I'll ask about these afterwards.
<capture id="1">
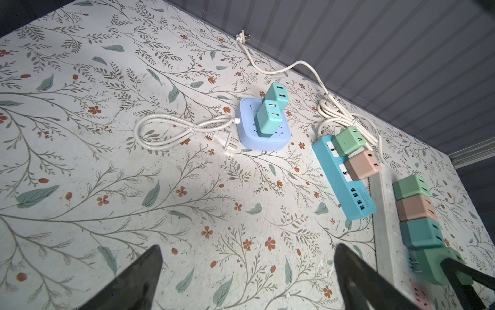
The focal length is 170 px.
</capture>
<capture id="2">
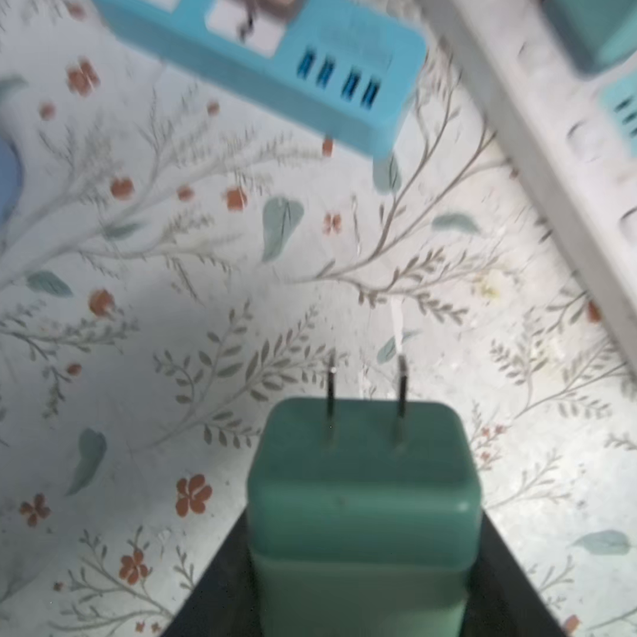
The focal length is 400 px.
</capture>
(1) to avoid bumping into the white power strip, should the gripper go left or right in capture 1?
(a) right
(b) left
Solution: (b) left
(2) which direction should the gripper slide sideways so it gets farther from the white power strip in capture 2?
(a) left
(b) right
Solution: (a) left
